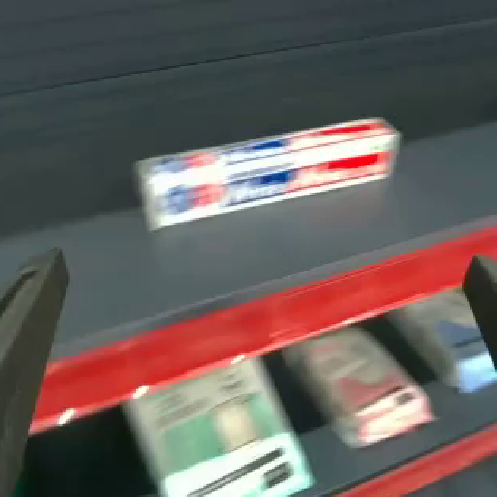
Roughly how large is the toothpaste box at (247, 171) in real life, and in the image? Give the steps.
True size ≈ 20.4 cm
Opposite edges: (142, 195), (397, 139)
Size in the image = √((397 − 142)² + (195 − 139)²) = 261 px
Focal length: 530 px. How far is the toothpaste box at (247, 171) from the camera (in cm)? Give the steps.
Distance = focal length × true size / size in the image = 530 × 20.4 / 261 = 41.4 cm
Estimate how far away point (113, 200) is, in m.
0.44
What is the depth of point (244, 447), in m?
0.65
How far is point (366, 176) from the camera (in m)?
0.43
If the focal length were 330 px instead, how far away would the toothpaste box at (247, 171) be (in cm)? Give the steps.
Distance = focal length × true size / size in the image = 330 × 20.4 / 261 = 25.8 cm
